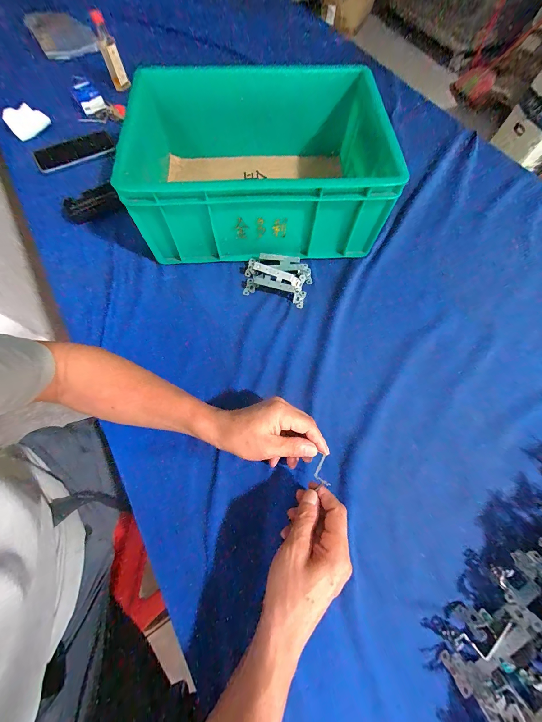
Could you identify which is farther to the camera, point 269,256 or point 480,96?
point 480,96

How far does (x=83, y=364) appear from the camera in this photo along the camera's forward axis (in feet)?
1.03

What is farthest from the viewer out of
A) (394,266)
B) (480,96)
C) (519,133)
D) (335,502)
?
(480,96)

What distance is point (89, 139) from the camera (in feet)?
1.92

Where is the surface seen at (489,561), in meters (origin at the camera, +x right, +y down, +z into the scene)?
(0.260, 0.240, 0.307)

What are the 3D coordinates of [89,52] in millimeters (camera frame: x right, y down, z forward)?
(-443, -755, 629)

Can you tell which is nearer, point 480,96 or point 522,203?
point 522,203

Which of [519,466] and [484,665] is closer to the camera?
[484,665]

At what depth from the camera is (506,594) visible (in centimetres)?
28.1

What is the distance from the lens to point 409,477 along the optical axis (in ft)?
1.16

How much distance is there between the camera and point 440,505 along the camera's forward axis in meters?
0.34

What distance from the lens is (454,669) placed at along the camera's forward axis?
26.8 centimetres

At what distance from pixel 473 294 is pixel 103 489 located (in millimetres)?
637

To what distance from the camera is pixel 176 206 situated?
0.36 metres

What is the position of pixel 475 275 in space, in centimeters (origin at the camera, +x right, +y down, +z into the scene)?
(36.8, -15.4, 46.4)

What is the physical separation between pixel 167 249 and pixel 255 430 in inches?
13.73

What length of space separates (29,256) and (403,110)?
3.432 feet

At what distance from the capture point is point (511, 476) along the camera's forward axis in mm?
348

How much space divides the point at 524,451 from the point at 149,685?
22.65 inches

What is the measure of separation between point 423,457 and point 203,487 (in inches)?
11.97

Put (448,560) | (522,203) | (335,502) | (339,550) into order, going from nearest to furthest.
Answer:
(339,550)
(335,502)
(448,560)
(522,203)

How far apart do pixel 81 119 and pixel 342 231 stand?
68.2cm

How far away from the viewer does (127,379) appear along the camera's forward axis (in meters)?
0.33
